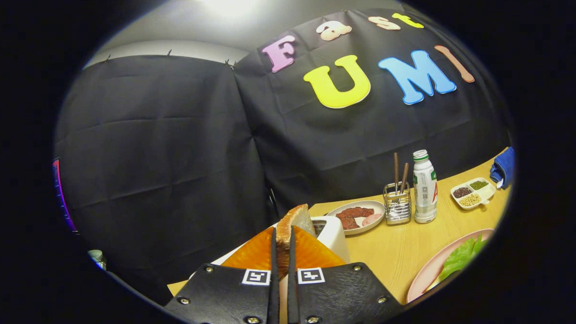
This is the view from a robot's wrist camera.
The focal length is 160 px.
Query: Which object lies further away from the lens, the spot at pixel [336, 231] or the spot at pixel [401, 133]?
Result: the spot at pixel [401, 133]
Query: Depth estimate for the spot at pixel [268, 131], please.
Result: 79.2 centimetres
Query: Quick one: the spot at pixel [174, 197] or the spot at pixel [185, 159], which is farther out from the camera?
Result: the spot at pixel [185, 159]
